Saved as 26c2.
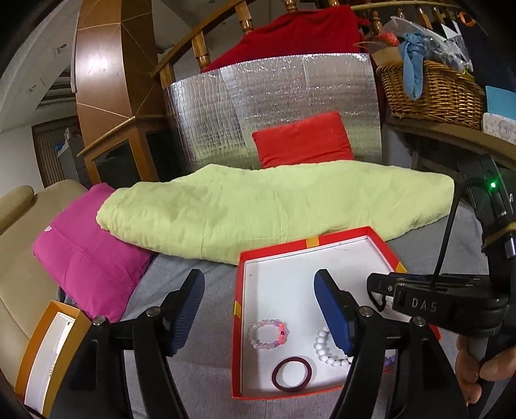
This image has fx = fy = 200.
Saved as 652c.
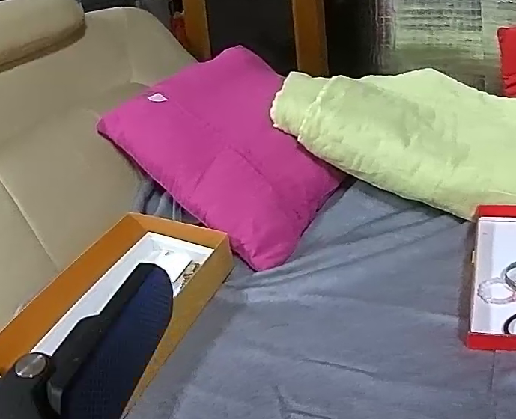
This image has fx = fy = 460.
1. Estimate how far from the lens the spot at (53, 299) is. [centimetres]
Approx. 60.8 cm
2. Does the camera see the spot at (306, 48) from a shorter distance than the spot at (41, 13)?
No
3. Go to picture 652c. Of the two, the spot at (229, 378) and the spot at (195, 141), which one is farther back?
The spot at (195, 141)
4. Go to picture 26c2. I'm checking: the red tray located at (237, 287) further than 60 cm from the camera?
No
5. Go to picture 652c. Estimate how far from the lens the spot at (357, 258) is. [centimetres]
Approx. 65.2 cm
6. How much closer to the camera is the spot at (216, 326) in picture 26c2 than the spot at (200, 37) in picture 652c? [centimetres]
97.3 cm
